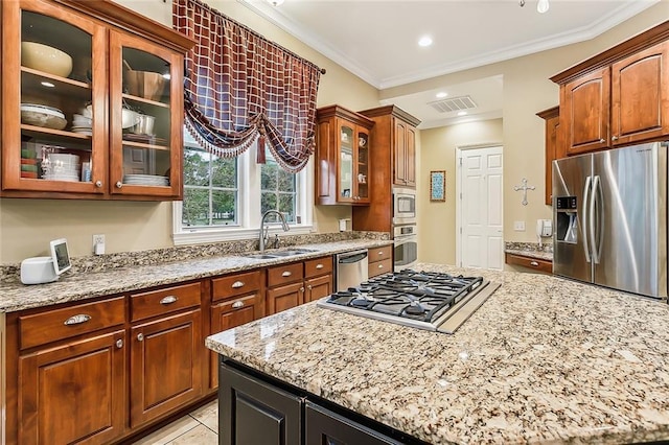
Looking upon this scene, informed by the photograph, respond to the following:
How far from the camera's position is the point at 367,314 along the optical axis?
1.20m

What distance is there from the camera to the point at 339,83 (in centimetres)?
439

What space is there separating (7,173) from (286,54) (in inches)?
102

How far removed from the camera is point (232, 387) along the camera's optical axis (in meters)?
0.98

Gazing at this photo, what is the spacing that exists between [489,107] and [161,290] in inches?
212

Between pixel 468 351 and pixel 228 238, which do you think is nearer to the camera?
pixel 468 351

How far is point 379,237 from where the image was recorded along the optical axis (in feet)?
14.1

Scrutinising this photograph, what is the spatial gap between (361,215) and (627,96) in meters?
2.81

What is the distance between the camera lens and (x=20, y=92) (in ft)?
5.51

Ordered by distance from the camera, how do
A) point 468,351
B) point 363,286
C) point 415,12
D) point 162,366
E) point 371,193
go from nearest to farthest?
1. point 468,351
2. point 363,286
3. point 162,366
4. point 415,12
5. point 371,193

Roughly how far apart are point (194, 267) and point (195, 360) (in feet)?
1.92

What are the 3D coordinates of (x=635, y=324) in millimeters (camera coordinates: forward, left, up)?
(1149, -1008, -342)

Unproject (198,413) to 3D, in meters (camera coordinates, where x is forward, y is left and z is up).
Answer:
(2.23, 0.89, -1.24)

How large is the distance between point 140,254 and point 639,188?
11.8ft

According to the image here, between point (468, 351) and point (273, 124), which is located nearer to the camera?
point (468, 351)

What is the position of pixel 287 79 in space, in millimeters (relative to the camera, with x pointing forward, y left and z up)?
(3490, 474, 1453)

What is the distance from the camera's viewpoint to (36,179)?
1745 mm

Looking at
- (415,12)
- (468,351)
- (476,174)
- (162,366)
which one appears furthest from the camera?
(476,174)

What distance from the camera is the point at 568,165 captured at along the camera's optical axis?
9.97 ft

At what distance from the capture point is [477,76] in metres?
4.35

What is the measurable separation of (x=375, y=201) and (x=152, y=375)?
3.10 metres

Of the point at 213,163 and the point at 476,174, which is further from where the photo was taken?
the point at 476,174

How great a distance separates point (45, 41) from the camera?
1800 millimetres
